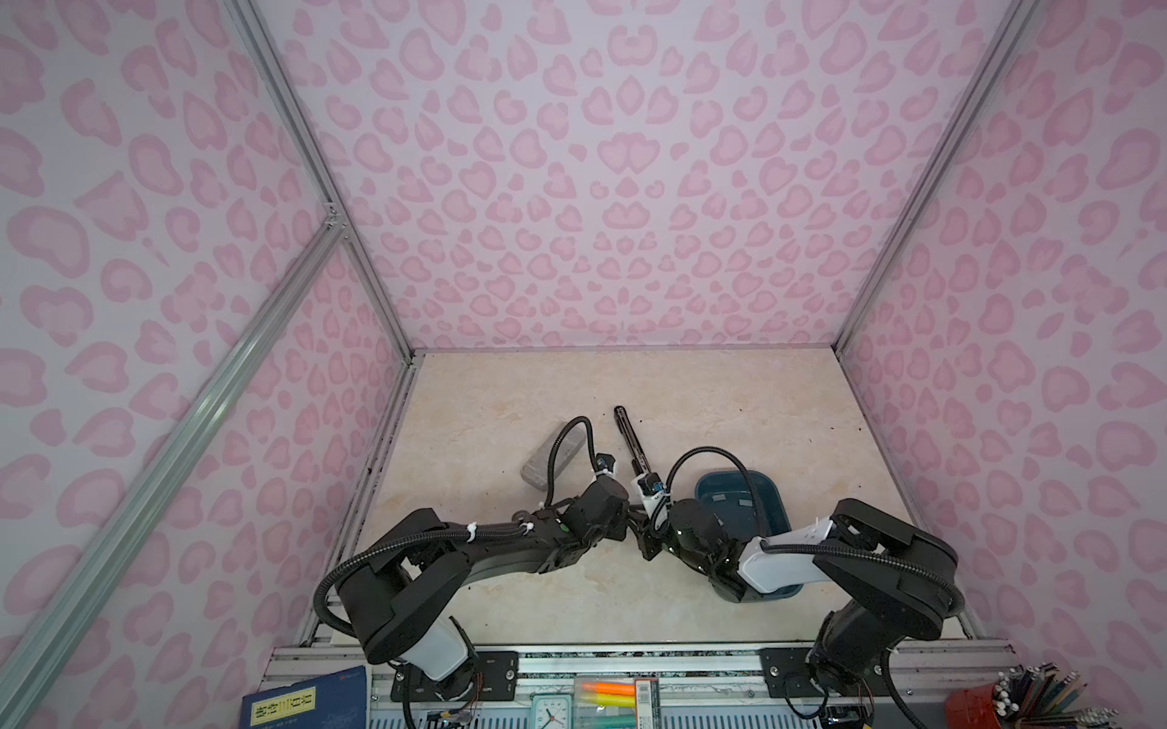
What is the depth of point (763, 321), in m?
1.213
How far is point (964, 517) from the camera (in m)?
0.874
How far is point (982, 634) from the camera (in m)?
0.831
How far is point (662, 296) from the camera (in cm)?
114.6
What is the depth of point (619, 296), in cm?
114.8
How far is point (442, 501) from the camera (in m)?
0.958
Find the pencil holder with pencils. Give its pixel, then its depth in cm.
(1003, 703), 58.4 cm
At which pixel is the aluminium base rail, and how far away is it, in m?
(702, 686), 0.738 m
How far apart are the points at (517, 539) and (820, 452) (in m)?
0.759
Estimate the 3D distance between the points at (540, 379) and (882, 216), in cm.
86.5
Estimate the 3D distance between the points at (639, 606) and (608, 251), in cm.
75.0
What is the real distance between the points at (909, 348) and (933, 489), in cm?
30.8
